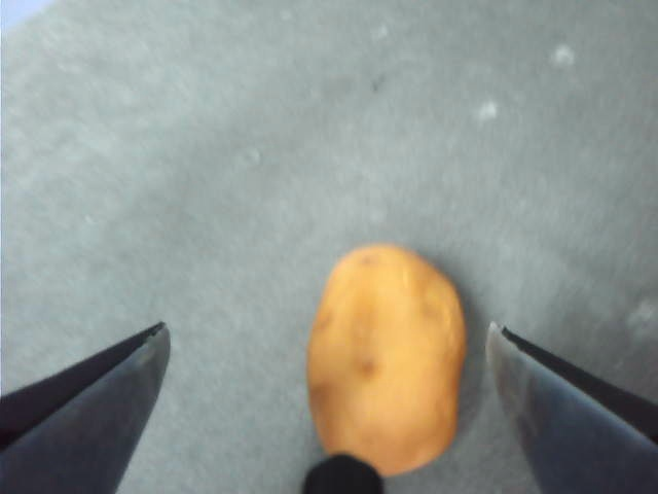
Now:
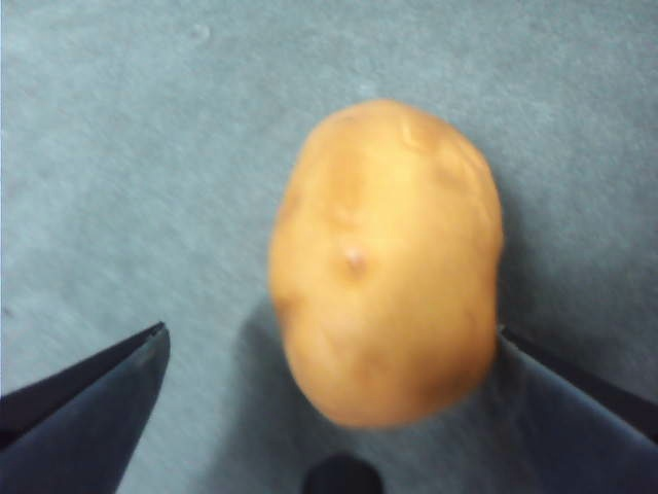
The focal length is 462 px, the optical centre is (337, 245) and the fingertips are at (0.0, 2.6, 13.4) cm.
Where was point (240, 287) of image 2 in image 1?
[273, 362]
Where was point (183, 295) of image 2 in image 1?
[230, 364]
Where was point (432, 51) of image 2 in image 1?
[428, 194]
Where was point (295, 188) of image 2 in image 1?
[329, 309]
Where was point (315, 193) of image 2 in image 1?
[343, 315]
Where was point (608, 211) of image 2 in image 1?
[544, 330]
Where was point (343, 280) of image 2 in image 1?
[359, 376]
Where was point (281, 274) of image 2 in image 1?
[317, 367]
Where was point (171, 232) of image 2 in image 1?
[222, 313]
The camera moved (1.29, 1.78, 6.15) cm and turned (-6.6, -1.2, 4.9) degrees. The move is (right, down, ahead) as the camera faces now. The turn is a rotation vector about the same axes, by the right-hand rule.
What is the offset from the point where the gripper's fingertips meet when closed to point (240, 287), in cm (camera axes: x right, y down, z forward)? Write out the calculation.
Match in image 1: (273, 362)
Lens distortion: small
Without the rotation = (273, 362) rotated by (6.6, 1.2, -4.9) degrees = (292, 311)
Shift in x = 292 - 240 = 52 px
Pixels from centre = 292 - 337 = -45 px
Depth = (focal length * move right - pixels from centre * move ahead) / shift = (462 * 1.29 - (-45) * 6.15) / 52 = (595.98 - (-276.75)) / 52 = 872.73 / 52 = 16.8 cm
Right of the camera = (x - centre x) * depth / focal length = (240 - 337) * 16.8 / 462 = -3.5 cm
Down from the camera = (y - centre y) * depth / focal length = (287 - 245) * 16.8 / 462 = 1.5 cm
Offset = (right, down, depth) - fingertips = (-3.5, 1.5, 16.8) - (0.0, 2.6, 13.4) = (-3.5, -1.1, 3.4) cm
Between the fingers? no
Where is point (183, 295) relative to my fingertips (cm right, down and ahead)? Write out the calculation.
Match in image 1: (230, 364)
Lens distortion: small
Without the rotation = (230, 364) rotated by (6.6, 1.2, -4.9) degrees = (251, 316)
Shift in x = 251 - 183 = 68 px
Pixels from centre = 251 - 337 = -86 px
Depth = (focal length * move right - pixels from centre * move ahead) / shift = (462 * 1.29 - (-86) * 6.15) / 68 = (595.98 - (-528.9)) / 68 = 1124.88 / 68 = 16.5 cm
Right of the camera = (x - centre x) * depth / focal length = (183 - 337) * 16.5 / 462 = -5.5 cm
Down from the camera = (y - centre y) * depth / focal length = (295 - 245) * 16.5 / 462 = 1.8 cm
Offset = (right, down, depth) - fingertips = (-5.5, 1.8, 16.5) - (0.0, 2.6, 13.4) = (-5.5, -0.8, 3.1) cm
Between the fingers? no
